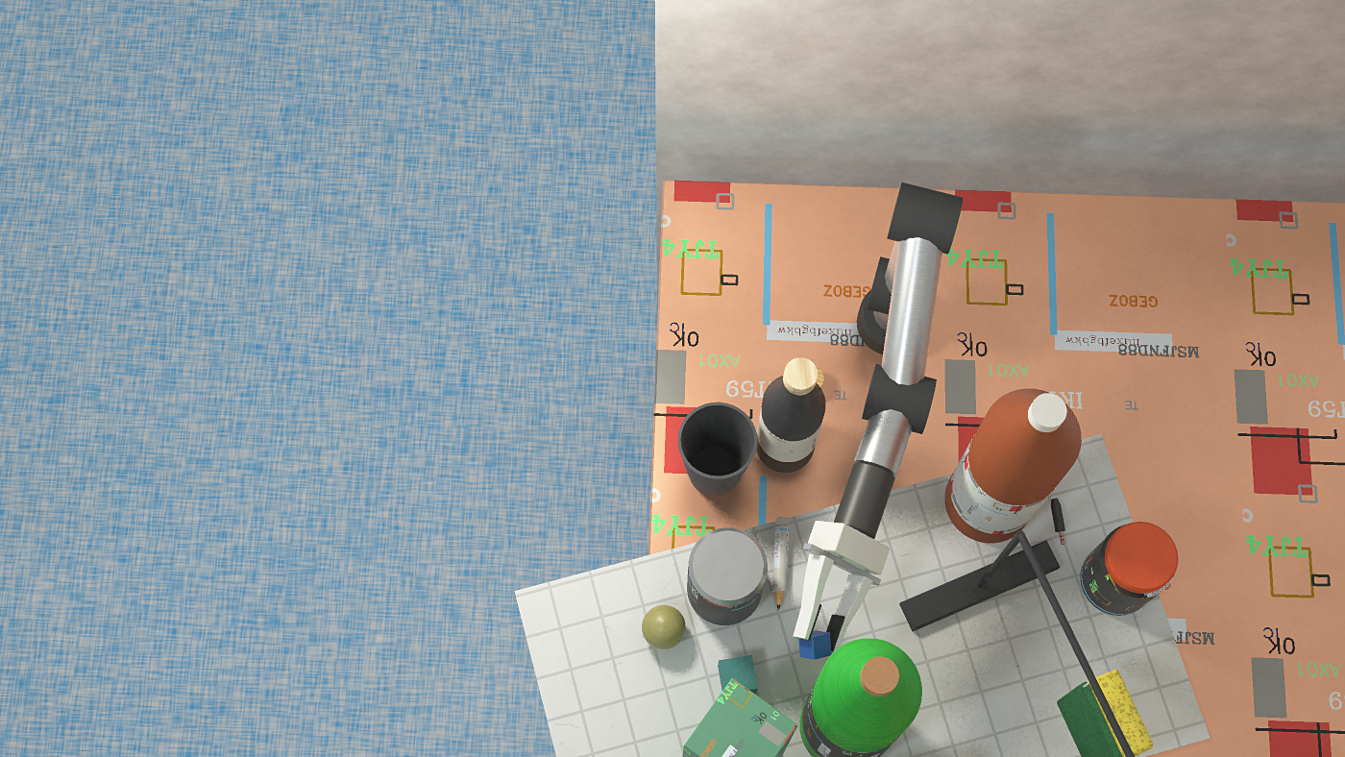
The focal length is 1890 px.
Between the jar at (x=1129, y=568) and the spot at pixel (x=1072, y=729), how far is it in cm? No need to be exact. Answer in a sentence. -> Between the spot at pixel (x=1072, y=729) and the jar at (x=1129, y=568), the distance is 16 cm.
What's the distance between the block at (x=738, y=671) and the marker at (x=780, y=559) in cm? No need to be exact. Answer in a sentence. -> The marker at (x=780, y=559) lies at a distance from the block at (x=738, y=671) of about 12 cm.
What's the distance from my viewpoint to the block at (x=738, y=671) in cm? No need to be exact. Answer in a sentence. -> Relative to the camera, the block at (x=738, y=671) sits at a depth of 181 cm.
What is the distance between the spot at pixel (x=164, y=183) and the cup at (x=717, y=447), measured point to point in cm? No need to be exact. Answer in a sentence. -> As the crow flies, the spot at pixel (x=164, y=183) to the cup at (x=717, y=447) is 134 cm.
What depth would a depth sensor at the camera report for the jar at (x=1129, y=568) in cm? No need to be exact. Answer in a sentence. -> The jar at (x=1129, y=568) is at a depth of 176 cm.
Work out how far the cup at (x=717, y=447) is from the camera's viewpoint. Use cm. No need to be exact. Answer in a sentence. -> The cup at (x=717, y=447) is at a depth of 191 cm.
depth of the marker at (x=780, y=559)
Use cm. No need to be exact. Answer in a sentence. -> The z-distance from the camera to the marker at (x=780, y=559) is 186 cm.
